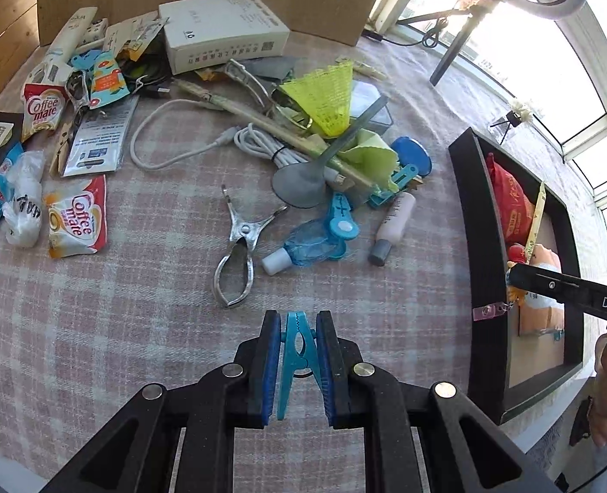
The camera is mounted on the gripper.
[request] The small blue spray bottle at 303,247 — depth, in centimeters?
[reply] 17.7 centimetres
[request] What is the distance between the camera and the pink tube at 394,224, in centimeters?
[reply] 20.3 centimetres
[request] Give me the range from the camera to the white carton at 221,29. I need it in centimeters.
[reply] 18.0 centimetres
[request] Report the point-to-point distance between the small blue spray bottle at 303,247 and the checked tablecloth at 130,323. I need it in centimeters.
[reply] 12.9 centimetres
